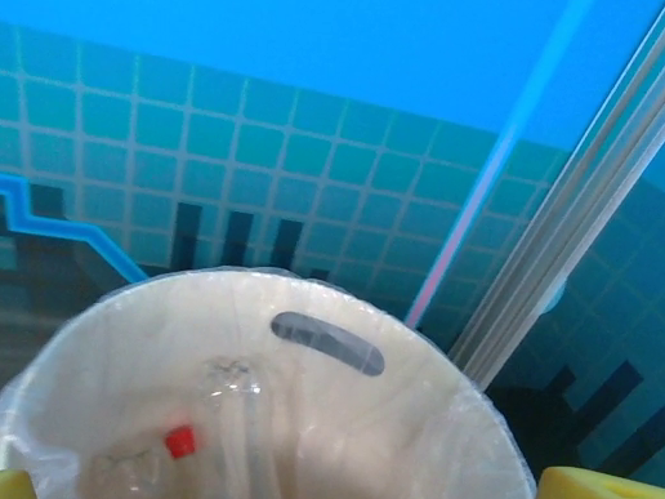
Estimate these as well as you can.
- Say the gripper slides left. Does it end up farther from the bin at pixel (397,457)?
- yep
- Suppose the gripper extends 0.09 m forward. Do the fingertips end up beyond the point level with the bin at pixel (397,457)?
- nope
